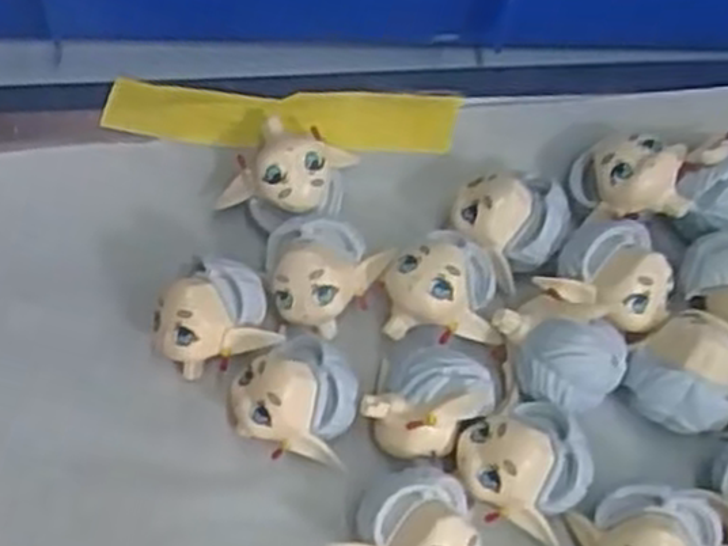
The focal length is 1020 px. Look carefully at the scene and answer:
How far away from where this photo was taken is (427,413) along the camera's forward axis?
22.7 centimetres

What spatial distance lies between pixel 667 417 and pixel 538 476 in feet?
0.12

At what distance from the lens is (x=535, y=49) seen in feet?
1.03

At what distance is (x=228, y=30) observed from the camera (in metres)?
0.30

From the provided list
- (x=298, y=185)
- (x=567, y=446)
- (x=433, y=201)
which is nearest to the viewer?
(x=567, y=446)

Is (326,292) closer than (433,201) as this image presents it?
Yes

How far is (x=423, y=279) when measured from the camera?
24.1 cm

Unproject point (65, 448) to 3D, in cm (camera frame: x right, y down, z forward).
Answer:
(-7.1, 4.2, 23.7)

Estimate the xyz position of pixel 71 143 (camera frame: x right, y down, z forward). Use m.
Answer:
(-0.079, -0.035, 0.269)

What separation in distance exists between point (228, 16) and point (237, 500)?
0.451 ft

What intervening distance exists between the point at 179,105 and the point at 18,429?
0.09 metres

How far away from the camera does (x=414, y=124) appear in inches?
10.76

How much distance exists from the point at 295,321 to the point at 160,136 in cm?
6.5

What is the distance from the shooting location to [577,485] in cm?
22.6

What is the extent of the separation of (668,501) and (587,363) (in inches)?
1.35

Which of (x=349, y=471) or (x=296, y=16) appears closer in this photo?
(x=349, y=471)

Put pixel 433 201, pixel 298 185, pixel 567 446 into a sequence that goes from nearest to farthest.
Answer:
pixel 567 446, pixel 298 185, pixel 433 201

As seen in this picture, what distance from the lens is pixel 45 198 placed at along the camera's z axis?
26.6 cm

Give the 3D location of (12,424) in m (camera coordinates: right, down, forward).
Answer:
(-0.085, 0.037, 0.237)

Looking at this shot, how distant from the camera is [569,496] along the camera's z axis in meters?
0.23

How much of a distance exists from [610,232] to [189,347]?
0.10m

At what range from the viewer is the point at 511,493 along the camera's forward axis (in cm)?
22.3

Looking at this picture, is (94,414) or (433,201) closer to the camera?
(94,414)
